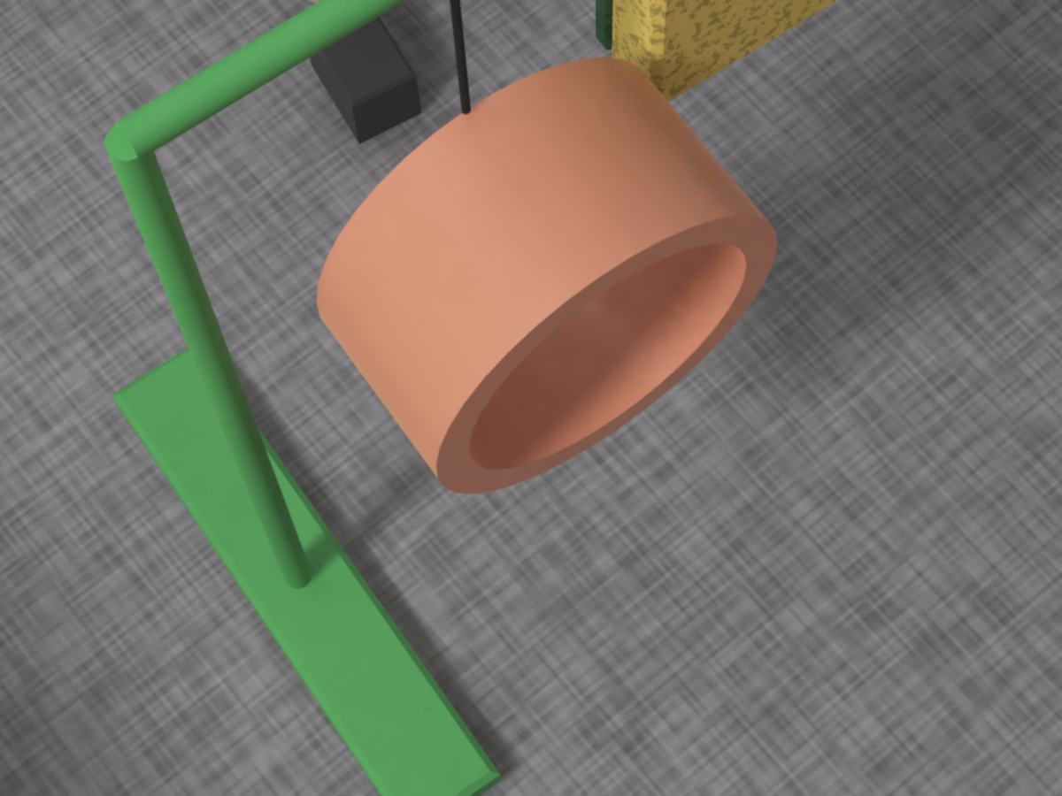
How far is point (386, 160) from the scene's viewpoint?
699mm

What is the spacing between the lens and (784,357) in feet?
2.198

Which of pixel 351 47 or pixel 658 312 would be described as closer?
pixel 658 312

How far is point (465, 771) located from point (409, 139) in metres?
0.206

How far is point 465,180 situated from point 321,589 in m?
0.201

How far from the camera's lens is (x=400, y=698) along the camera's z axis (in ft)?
2.036

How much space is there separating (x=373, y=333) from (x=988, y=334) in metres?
0.256

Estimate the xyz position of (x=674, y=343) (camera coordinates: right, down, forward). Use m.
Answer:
(0.034, -0.013, 0.532)

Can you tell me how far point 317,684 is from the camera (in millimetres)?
623

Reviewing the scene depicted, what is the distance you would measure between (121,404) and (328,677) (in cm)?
10.6

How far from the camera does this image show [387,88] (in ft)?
2.234

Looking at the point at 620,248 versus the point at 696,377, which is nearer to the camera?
the point at 620,248

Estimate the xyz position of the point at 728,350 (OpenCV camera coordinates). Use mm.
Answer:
(60, -14, 671)

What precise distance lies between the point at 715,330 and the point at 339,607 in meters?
0.162

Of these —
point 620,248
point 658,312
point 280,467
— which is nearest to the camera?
point 620,248

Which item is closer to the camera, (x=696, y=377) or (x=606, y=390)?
(x=606, y=390)

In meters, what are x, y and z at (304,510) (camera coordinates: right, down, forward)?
(-0.065, 0.033, 0.642)

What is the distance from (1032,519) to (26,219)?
320mm

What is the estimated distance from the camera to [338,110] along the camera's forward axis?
2.318 feet

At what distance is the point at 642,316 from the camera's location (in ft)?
1.758

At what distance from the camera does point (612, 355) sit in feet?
1.763

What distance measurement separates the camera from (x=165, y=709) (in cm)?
63.3

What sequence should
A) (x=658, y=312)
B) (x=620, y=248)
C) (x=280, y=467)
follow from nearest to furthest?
(x=620, y=248), (x=658, y=312), (x=280, y=467)
